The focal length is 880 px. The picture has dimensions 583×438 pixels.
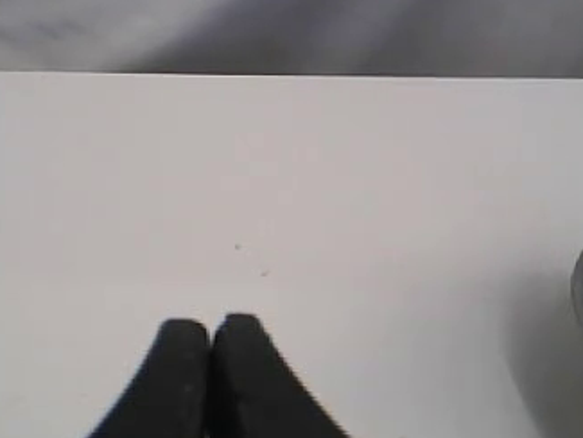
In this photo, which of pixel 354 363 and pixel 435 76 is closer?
pixel 354 363

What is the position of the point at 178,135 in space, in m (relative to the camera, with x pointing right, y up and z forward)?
(-0.075, 0.055, 0.579)

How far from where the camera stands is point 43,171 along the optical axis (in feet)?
1.735

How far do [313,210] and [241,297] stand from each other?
0.091 meters

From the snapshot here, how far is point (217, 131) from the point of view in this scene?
0.588 meters

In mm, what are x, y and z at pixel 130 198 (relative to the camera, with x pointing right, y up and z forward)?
(-95, 12, 511)

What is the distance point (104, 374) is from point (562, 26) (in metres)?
0.702

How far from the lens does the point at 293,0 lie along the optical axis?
0.863 metres

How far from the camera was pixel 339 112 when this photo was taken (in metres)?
0.623

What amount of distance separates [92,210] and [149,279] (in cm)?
7.4

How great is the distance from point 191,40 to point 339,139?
0.322m

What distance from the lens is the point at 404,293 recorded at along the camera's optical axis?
0.453 m

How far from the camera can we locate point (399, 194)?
535 millimetres

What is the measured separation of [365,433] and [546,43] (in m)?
0.672

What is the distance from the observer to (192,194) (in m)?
0.520

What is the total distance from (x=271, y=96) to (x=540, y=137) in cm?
18.5

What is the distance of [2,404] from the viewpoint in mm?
369

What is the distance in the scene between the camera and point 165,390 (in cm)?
9.5

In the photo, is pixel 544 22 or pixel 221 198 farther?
pixel 544 22

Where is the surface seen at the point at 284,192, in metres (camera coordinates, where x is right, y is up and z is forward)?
(-0.004, 0.016, 0.528)

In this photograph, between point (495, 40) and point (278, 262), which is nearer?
point (278, 262)

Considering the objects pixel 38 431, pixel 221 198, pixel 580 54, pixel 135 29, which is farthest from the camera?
pixel 580 54

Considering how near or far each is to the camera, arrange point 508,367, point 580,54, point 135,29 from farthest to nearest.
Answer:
point 580,54
point 135,29
point 508,367
